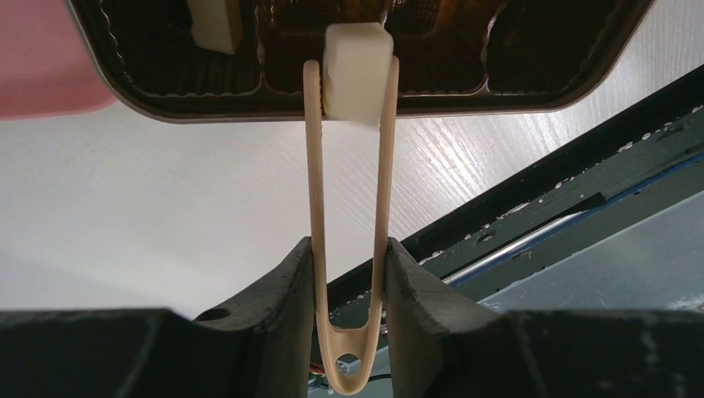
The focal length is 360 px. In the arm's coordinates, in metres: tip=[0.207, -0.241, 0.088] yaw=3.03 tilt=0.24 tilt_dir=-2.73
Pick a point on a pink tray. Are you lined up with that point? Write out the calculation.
Pink tray: at (52, 84)
Spot straight below the gripper: (322, 138)
Offset right in the image: about -0.116 m
Offset up in the image: about 0.047 m
Image right, in the arm's axes = (cos(yaw), sin(yaw)) = (cos(3.03), sin(3.03)) = (-0.994, 0.111)
Image up, in the arm's axes = (-sin(yaw), cos(yaw)) = (-0.111, -0.994)
Move = offset right * image right + offset up * image up = -0.116 * (-0.994, 0.111) + 0.047 * (-0.111, -0.994) = (0.110, -0.060) m
Goal = tip + move = (0.207, -0.241) + (0.110, -0.060) = (0.317, -0.301) m
Distance to move = sqrt(0.110^2 + (-0.060)^2) = 0.125 m
Lined up (within 0.02 m)? 0.125 >= 0.02, so no
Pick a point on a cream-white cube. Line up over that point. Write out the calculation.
Cream-white cube: at (358, 54)
Spot straight below the gripper: (322, 138)
Offset right in the image: about 0.003 m
Offset up in the image: about 0.079 m
Image right, in the arm's axes = (cos(yaw), sin(yaw)) = (cos(3.03), sin(3.03)) = (-0.994, 0.111)
Image up, in the arm's axes = (-sin(yaw), cos(yaw)) = (-0.111, -0.994)
Move = offset right * image right + offset up * image up = 0.003 * (-0.994, 0.111) + 0.079 * (-0.111, -0.994) = (-0.012, -0.078) m
Goal = tip + move = (0.207, -0.241) + (-0.012, -0.078) = (0.195, -0.319) m
Distance to move = sqrt((-0.012)^2 + (-0.078)^2) = 0.079 m
Already lined up (within 0.02 m)? 0.079 >= 0.02, so no
